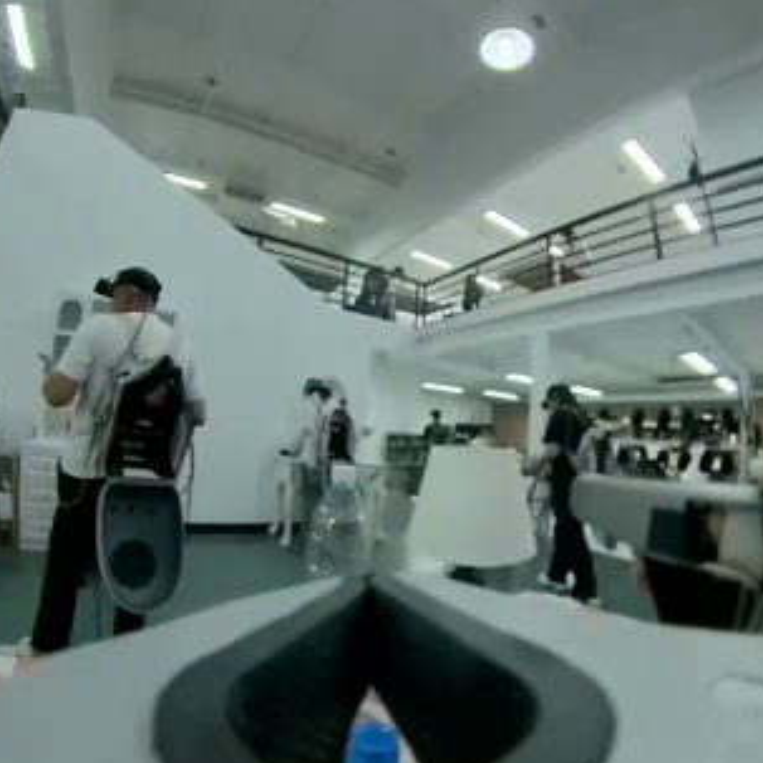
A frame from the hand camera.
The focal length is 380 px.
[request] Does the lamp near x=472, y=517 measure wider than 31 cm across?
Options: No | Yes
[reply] No
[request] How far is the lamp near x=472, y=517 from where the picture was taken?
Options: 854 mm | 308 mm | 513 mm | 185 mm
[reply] 513 mm
